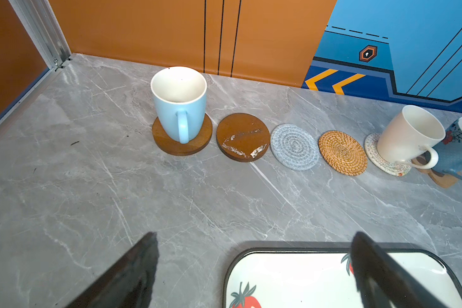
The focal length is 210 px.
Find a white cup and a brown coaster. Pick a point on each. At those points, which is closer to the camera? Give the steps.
White cup: at (413, 132), depth ≈ 38.5 cm
Brown coaster: at (243, 133), depth ≈ 42.8 cm
Comparison: 38.5 < 42.8
Closer: white cup
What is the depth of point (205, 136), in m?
0.404
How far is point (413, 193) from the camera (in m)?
0.432
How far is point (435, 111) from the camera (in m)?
0.639
